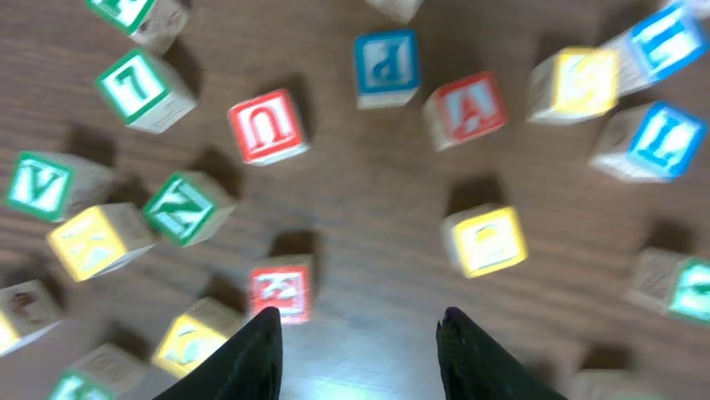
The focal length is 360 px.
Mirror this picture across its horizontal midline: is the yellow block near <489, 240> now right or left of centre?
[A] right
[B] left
A
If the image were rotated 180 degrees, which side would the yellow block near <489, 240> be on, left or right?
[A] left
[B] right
A
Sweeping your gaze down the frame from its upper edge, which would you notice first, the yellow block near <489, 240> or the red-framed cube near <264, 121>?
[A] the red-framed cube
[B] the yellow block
A
